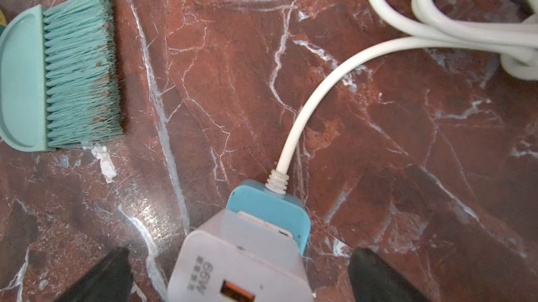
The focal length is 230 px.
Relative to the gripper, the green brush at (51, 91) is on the left.
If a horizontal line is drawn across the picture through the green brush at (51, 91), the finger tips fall below it.
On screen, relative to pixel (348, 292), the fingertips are higher.
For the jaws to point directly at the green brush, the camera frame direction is up.
